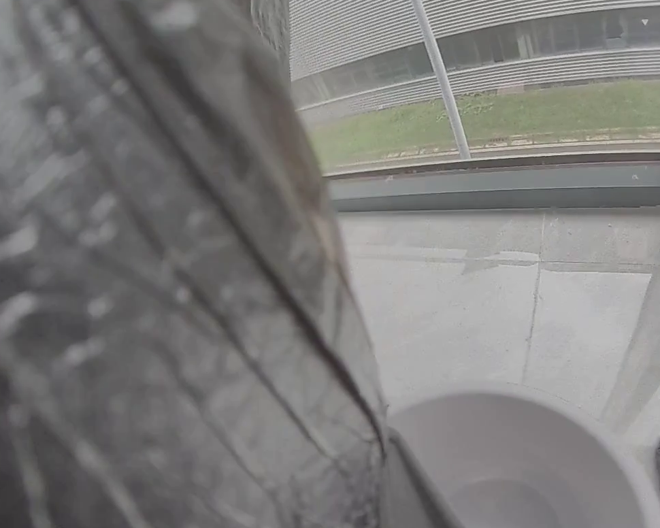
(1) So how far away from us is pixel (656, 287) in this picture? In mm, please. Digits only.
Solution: 378
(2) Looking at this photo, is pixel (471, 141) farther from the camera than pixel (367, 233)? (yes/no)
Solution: No.
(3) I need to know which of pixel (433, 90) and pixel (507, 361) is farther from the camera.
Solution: pixel (433, 90)
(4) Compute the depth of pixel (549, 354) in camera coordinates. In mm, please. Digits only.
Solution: 416
